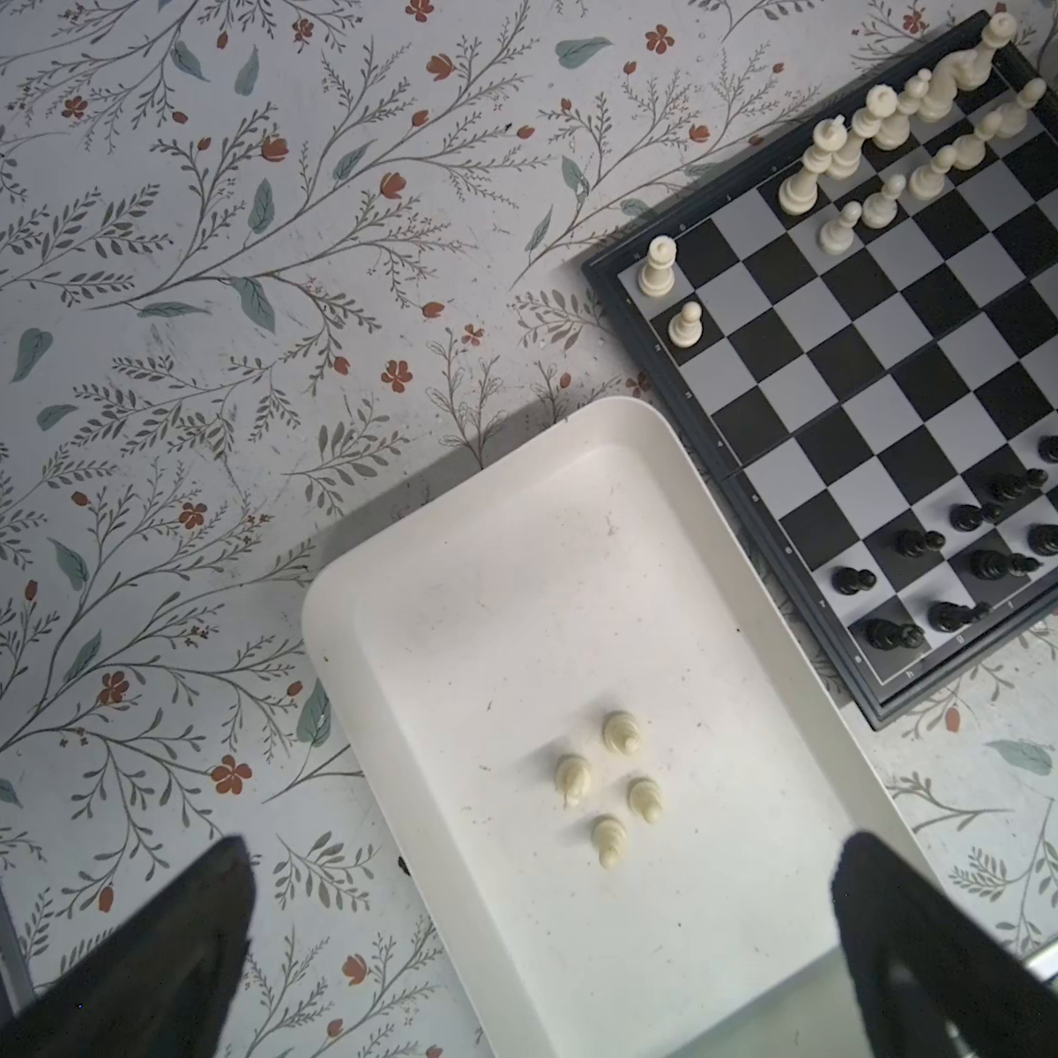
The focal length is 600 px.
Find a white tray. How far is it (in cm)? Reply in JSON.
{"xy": [562, 597], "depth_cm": 29.6}
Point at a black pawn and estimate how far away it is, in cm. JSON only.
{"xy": [851, 582], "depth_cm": 26.5}
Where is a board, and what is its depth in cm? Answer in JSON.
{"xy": [880, 376], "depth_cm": 28.5}
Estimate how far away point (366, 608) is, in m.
0.300
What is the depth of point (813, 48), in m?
0.335
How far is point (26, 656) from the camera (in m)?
0.309
